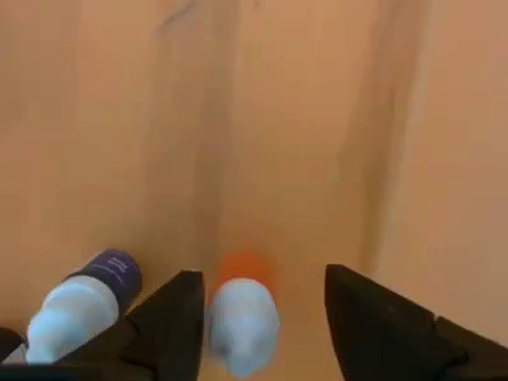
To push the white purple-capped bottle at (83, 302) away from the small white orange-tipped dropper bottle at (243, 316), should I put my hand on the left or right side of the white purple-capped bottle at (83, 302), as seen from the camera? Answer: right
Which direction, left or right in the image, do you nudge the small white orange-tipped dropper bottle at (243, 316) to move it nearer the white purple-capped bottle at (83, 302)? Answer: left
